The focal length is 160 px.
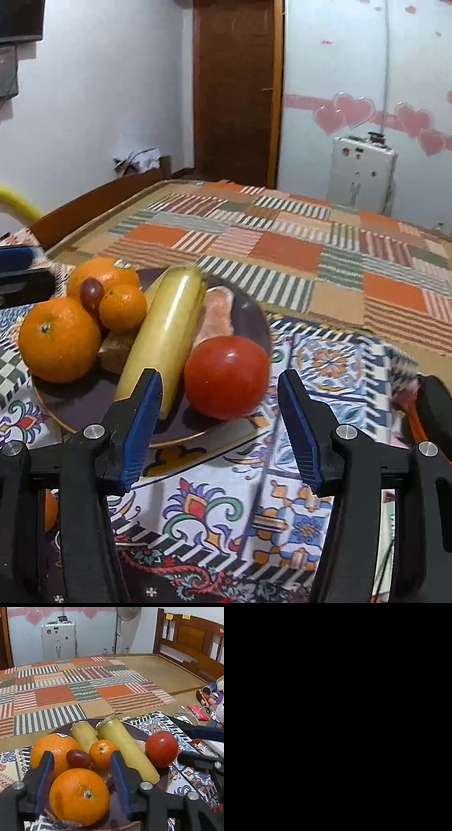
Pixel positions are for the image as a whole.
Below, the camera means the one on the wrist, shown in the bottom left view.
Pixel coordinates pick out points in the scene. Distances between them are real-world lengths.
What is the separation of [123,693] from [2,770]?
68.9 cm

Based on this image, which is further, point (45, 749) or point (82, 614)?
point (82, 614)

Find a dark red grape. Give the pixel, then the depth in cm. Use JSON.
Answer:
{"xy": [78, 758], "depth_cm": 16.4}

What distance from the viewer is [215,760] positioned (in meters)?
0.130

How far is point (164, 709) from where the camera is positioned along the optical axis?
744 millimetres

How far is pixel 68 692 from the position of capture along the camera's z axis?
2.523 ft

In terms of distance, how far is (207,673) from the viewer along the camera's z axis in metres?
1.160

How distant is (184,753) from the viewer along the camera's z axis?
0.155 meters

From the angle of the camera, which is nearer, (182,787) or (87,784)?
(87,784)

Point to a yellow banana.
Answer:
(126, 750)

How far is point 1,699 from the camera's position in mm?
672

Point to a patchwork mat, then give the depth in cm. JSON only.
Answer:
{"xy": [56, 700], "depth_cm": 71.1}

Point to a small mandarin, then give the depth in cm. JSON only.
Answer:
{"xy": [103, 753], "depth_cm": 17.4}

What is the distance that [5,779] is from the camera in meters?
0.193

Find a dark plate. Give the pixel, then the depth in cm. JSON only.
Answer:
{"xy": [116, 818], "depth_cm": 16.1}

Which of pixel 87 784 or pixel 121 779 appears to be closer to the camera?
pixel 121 779

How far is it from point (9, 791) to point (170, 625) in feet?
5.622

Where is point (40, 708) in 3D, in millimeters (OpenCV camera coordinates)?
(-306, -42, 644)

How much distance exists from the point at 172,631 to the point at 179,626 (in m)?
0.104

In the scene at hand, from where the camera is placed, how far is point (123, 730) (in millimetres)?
209

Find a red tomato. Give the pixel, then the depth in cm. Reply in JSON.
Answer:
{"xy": [161, 748], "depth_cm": 19.8}

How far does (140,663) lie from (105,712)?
796 mm

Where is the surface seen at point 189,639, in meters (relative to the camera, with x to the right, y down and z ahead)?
(0.725, -0.684, 1.202)
